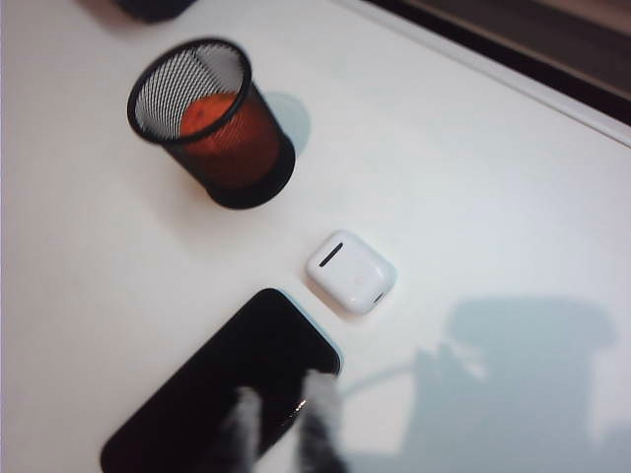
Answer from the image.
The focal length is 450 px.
> Next: the spot at 414,36 or the spot at 42,119, which is closer to the camera?
the spot at 414,36
> Verify: the spot at 208,235 has smaller depth from the camera than the spot at 50,168. Write 1 for yes and 0 for no.
1
> From the camera's point of view, is the spot at 92,73 or the spot at 488,301 farther away?
the spot at 92,73
> Please tell me the depth of the spot at 211,193 as seen from the camera.
about 15 inches
> What's the distance between the spot at 414,36 and the spot at 92,73?
about 14 inches
